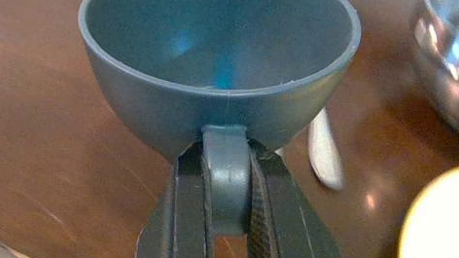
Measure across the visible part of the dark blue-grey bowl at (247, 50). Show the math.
True size ≈ 7.9 cm
Opposite edges: (91, 65), (358, 41)
Size in pixels = √((358 - 91)² + (65 - 41)²) = 268 px
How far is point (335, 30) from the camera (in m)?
0.14
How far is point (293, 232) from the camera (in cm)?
7.2
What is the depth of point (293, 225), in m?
0.07
